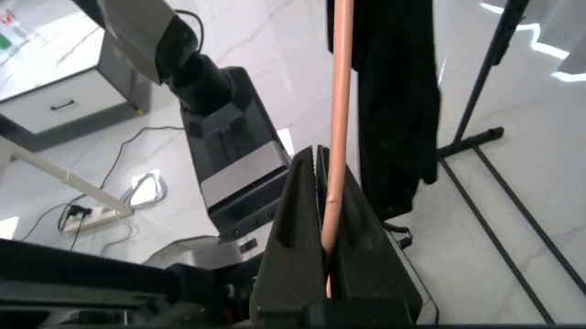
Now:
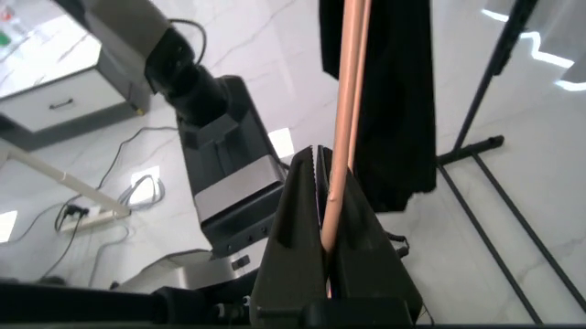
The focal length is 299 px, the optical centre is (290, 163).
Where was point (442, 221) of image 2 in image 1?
[444, 213]
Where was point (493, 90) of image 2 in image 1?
[492, 80]
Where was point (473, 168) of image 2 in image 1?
[474, 160]
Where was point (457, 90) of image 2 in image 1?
[456, 84]
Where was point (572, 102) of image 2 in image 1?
[571, 93]
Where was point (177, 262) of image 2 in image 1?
[185, 246]
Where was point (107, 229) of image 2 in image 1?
[110, 229]
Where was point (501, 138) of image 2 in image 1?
[501, 130]
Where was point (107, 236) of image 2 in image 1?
[111, 235]
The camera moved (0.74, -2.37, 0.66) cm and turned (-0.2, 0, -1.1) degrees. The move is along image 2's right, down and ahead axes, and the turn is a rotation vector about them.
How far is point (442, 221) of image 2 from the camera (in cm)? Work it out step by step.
In image 1: (444, 213)
Lens distortion: small
With the camera's turn undone = (444, 213) rotated by (0.2, 0, 1.1) degrees = (443, 215)
Shift in y = 215 − 221 = -6 px, too small to triangulate
Estimated depth ≈ 106.9 cm
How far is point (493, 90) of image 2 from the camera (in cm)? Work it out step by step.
In image 1: (492, 80)
Lens distortion: small
With the camera's turn undone = (492, 80) rotated by (0.2, 0, 1.1) degrees = (494, 83)
Shift in y = 83 − 90 = -7 px, too small to triangulate
Estimated depth ≈ 127.6 cm
